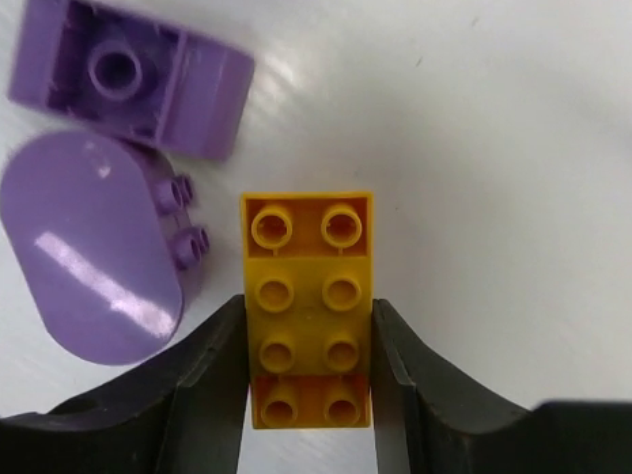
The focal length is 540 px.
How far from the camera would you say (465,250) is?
0.17 metres

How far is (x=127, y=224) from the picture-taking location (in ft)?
0.46

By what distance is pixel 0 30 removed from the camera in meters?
0.16

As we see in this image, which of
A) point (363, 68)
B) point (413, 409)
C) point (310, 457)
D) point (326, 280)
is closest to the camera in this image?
point (413, 409)

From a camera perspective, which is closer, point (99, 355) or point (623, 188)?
point (99, 355)

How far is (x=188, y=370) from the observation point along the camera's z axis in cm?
9.3

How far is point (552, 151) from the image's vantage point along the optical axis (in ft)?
0.56

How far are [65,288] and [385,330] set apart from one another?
0.09 metres

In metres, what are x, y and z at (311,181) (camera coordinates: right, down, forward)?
(-0.001, -0.018, 0.169)

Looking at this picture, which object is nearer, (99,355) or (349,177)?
(99,355)

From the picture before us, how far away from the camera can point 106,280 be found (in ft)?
0.46

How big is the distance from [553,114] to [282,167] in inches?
3.48

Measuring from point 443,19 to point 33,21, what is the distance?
11.5cm

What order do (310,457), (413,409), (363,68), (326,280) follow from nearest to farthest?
1. (413,409)
2. (326,280)
3. (363,68)
4. (310,457)

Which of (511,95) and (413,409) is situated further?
(511,95)

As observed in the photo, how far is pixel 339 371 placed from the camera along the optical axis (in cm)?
13.1

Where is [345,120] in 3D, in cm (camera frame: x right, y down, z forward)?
(0.9, -3.6, 16.6)

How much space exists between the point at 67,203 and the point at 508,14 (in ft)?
0.46

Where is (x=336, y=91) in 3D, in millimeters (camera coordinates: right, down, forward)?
(6, -45, 165)

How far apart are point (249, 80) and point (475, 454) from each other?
0.443 ft

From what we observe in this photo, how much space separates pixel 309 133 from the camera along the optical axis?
0.17 metres

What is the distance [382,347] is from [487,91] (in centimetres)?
9.9

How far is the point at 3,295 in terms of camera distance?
0.17m
